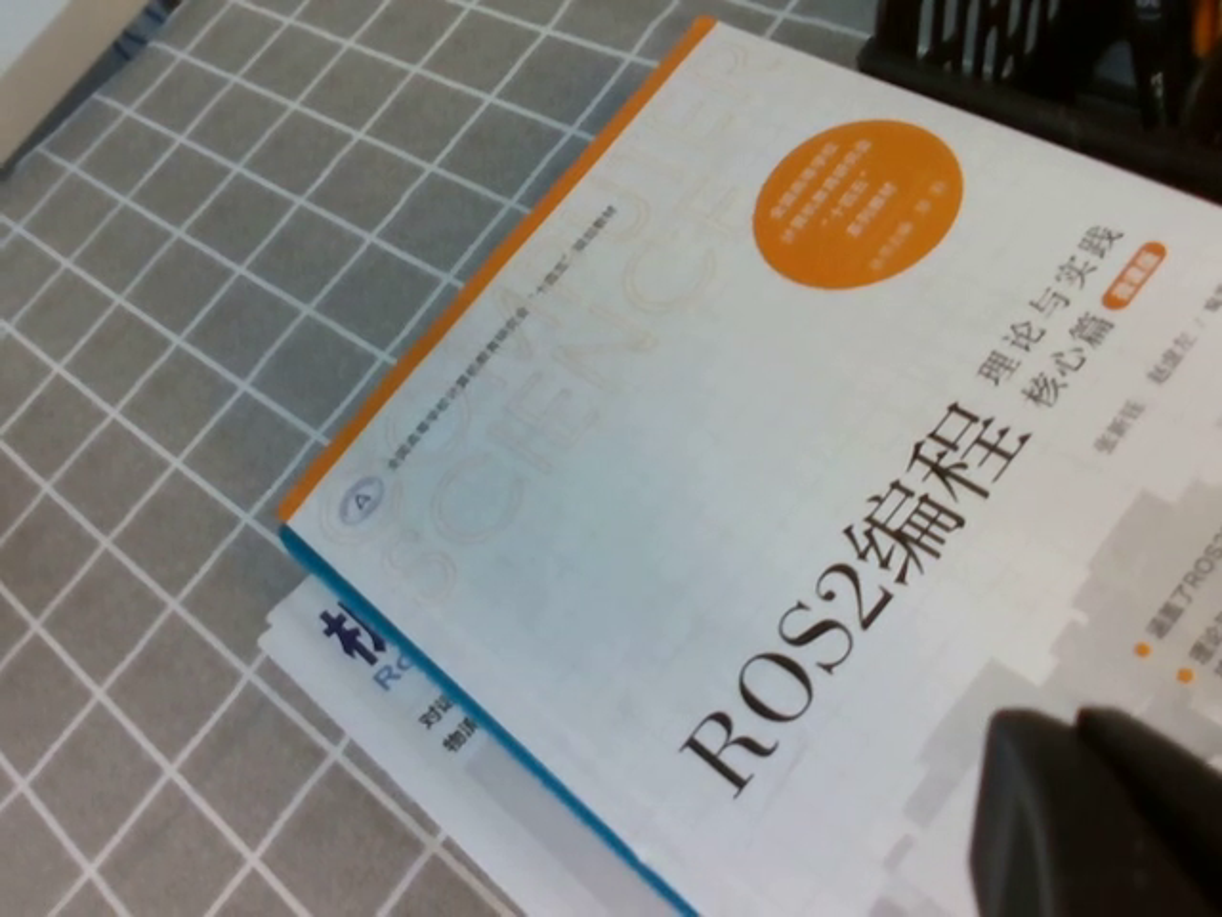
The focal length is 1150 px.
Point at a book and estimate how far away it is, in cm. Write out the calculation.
Location: (804, 457)
Edge pixels: (582, 817), (1142, 180)
Apparent size = sqrt((1142 - 582)^2 + (817 - 180)^2) = 848 px
Real size: about 19.0 cm
Depth = focal length * real size / apparent size = 1150 * 19.0 / 848 = 25.8 cm
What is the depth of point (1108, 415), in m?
0.245
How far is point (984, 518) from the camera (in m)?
0.244
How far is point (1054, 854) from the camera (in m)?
0.088
